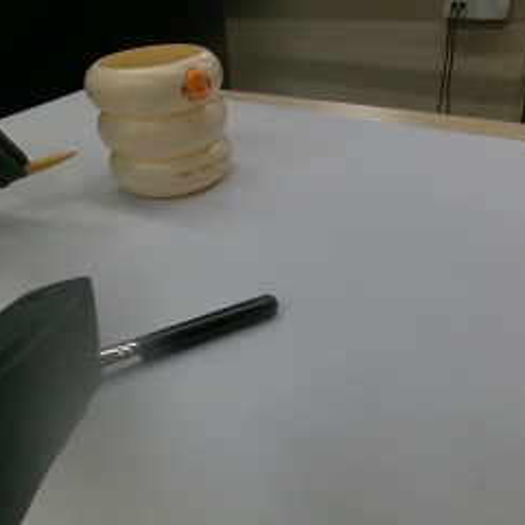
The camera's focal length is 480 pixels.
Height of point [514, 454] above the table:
0 in
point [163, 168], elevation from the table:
1 in
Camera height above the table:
7 in
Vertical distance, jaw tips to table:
4 in
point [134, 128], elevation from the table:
2 in
